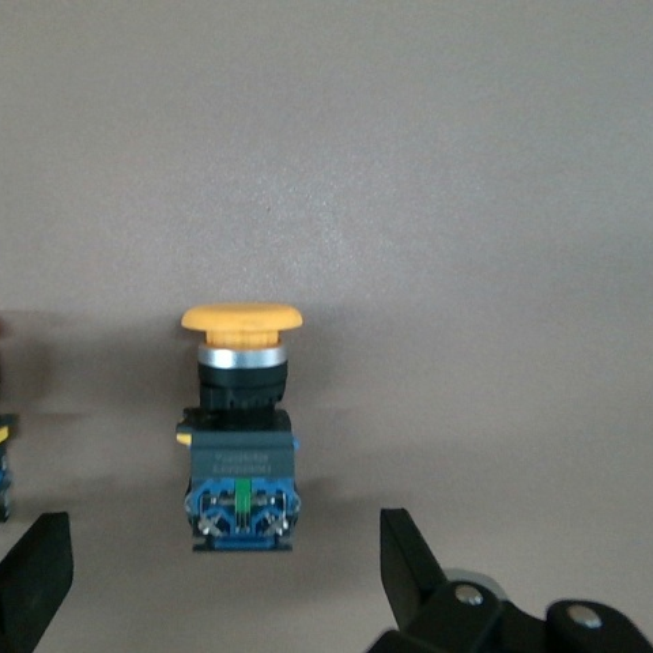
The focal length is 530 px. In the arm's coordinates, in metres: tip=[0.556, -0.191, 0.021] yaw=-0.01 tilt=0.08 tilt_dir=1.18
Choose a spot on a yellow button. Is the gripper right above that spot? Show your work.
Yellow button: pixel (241, 434)
Where the gripper would land: (226, 510)
Error right in the image ~ 0.005 m
Error up in the image ~ 0.025 m
Image right, in the arm's axes = (cos(yaw), sin(yaw)) = (cos(-0.01), sin(-0.01)) = (1.000, -0.010)
Image up, in the arm's axes = (-sin(yaw), cos(yaw)) = (0.010, 1.000)
Move = error right * image right + error up * image up = 0.005 * (1.000, -0.010) + 0.025 * (0.010, 1.000) = (0.005, 0.025) m
Target = tip + move = (0.556, -0.191) + (0.005, 0.025) = (0.561, -0.166) m
Distance to move = sqrt(0.005**2 + 0.025**2) = 0.025 m
Lined up (within 0.02 m)? 0.025 >= 0.02, so no
